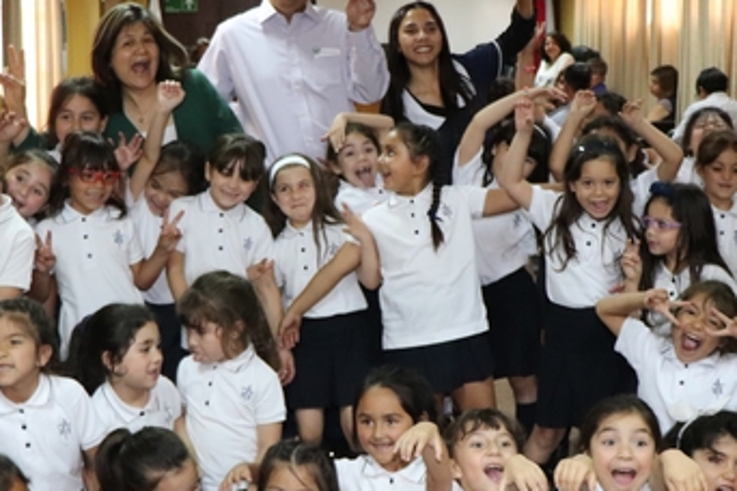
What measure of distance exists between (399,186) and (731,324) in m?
0.96

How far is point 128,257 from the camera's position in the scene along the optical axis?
3.35 m

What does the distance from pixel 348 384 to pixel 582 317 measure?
0.67 metres

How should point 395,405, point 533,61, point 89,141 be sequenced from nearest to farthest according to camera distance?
1. point 395,405
2. point 89,141
3. point 533,61

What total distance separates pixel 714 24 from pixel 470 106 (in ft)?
19.3

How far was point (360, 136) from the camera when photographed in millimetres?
3457

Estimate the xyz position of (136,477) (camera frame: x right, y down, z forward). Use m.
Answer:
(-0.49, 0.49, 2.55)

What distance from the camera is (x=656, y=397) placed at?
3020mm

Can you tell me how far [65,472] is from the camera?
112 inches

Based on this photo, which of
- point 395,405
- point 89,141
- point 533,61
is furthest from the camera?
point 533,61

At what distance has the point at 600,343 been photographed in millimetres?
3391

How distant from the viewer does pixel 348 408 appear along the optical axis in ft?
11.1

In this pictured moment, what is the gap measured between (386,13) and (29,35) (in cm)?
632

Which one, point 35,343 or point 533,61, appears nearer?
point 35,343

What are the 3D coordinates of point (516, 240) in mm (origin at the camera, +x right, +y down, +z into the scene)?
(434, -15, 3645)

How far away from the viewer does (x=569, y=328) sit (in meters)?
3.42

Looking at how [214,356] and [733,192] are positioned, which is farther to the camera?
[733,192]

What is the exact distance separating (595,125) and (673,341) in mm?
1116

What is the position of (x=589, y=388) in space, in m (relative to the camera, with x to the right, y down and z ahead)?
(0.61, 0.39, 3.40)

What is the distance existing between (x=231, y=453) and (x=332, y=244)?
69 cm

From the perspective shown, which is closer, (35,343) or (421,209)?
(35,343)

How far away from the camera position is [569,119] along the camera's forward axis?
3657 millimetres

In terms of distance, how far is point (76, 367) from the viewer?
311 centimetres
